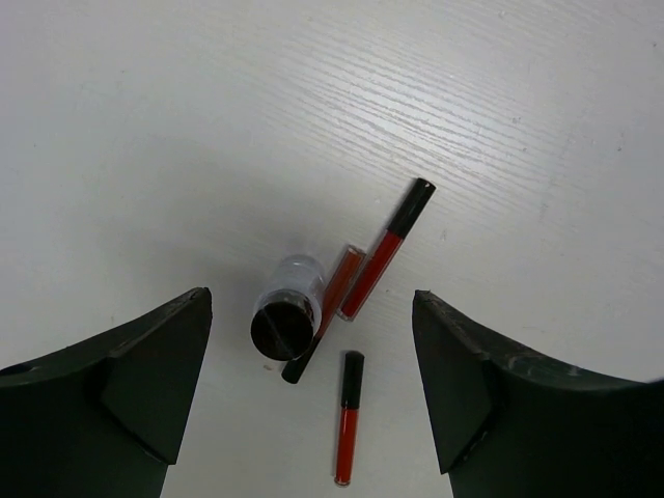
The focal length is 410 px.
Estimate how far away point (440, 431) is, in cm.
11.2
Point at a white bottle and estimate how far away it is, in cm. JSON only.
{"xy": [288, 306], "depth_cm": 18.7}
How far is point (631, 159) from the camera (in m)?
0.253
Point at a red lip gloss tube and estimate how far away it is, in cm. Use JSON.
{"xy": [420, 192], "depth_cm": 25.3}
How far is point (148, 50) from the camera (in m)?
0.251
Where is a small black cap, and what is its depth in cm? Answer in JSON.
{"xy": [354, 367], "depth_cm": 28.1}
